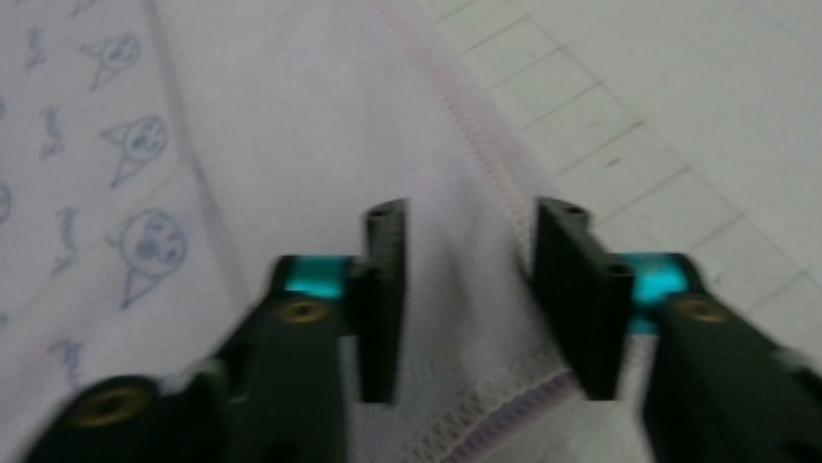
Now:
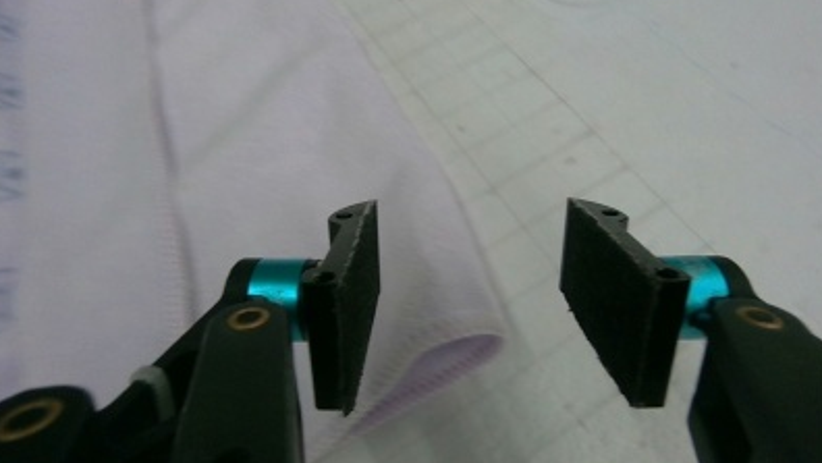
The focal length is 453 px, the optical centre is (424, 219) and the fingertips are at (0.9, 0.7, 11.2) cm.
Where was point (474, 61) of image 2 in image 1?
[491, 42]
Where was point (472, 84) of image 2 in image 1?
[489, 70]
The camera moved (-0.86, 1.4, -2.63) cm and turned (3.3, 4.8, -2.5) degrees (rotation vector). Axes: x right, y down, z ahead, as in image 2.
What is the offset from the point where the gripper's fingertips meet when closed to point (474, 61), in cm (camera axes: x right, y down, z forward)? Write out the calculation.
In image 1: (491, 42)
Lens distortion: small
Corrected for the turn = (491, 42) rotated by (-3.3, -4.8, 2.5) degrees = (458, 75)
Disparity in x = 458 - 474 = -16 px
Pixels from centre = 458 - 424 = 34 px
Depth = (focal length * move right - pixels from centre * move ahead) / disparity = (453 * (-0.86) - 34 * (-2.63)) / (-16) = (-389.58 - (-89.42)) / (-16) = -300.16 / (-16) = 18.8 cm
Right of the camera = (x - centre x) * depth / focal length = (474 - 424) * 18.8 / 453 = 2.1 cm
Down from the camera = (y - centre y) * depth / focal length = (61 - 219) * 18.8 / 453 = -6.6 cm
From the fingertips = (right, down, depth) - fingertips = (2.1, -6.6, 18.8) - (0.9, 0.7, 11.2) = (1.2, -7.3, 7.6) cm
Between the fingers? no
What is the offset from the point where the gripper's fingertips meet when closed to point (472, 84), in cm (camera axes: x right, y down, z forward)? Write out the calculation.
In image 1: (489, 70)
Lens distortion: small
Corrected for the turn = (489, 70) rotated by (-3.3, -4.8, 2.5) degrees = (456, 102)
Disparity in y = 102 - 84 = 18 px
Pixels from centre = 102 - 219 = -117 px
Depth = (focal length * move down - pixels from centre * move ahead) / disparity = (453 * 1.4 - (-117) * (-2.63)) / 18 = (634.2 - 307.71) / 18 = 326.49 / 18 = 18.1 cm
Right of the camera = (x - centre x) * depth / focal length = (472 - 424) * 18.1 / 453 = 1.9 cm
Down from the camera = (y - centre y) * depth / focal length = (84 - 219) * 18.1 / 453 = -5.4 cm
From the fingertips = (right, down, depth) - fingertips = (1.9, -5.4, 18.1) - (0.9, 0.7, 11.2) = (1.0, -6.1, 6.9) cm
Between the fingers? no
